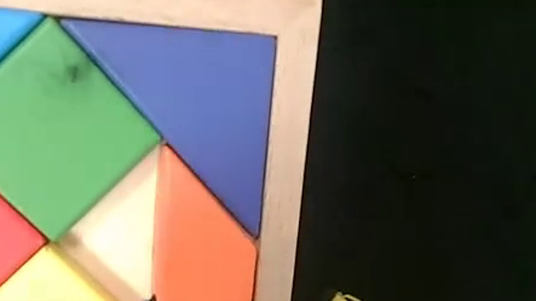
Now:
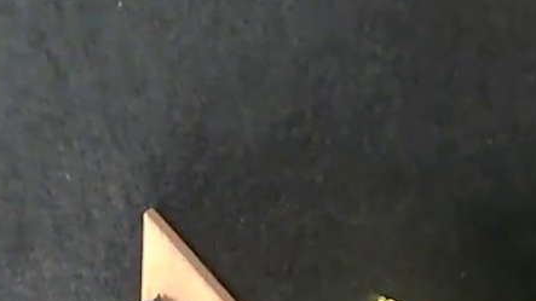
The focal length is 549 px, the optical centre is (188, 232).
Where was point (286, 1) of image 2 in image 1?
out of view
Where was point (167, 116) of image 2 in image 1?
out of view
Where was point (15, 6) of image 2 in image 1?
out of view
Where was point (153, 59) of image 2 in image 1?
out of view
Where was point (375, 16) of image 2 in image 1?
out of view
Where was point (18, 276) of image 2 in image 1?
out of view
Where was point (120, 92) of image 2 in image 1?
out of view
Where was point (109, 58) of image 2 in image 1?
out of view
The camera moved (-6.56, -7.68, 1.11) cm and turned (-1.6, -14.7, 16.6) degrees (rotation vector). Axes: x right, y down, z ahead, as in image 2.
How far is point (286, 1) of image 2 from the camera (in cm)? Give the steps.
Match in image 1: out of view, so can't triangulate
Estimated depth ≈ 10.8 cm
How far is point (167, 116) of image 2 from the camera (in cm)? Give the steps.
Match in image 1: out of view, so can't triangulate
Estimated depth ≈ 11.4 cm
